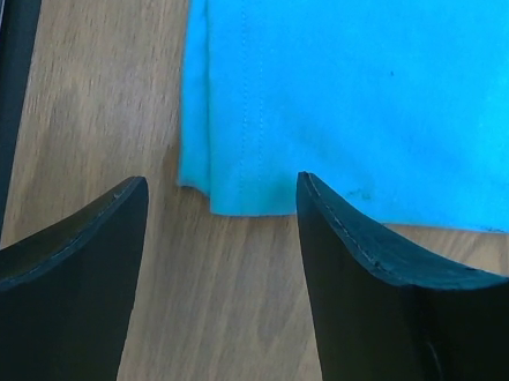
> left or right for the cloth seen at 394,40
From what I can see, right.
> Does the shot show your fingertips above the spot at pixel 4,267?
Yes.
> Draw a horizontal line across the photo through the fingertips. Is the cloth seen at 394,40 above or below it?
The cloth seen at 394,40 appears above the fingertips in the photo.
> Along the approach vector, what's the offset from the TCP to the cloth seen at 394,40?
4.6 cm more.
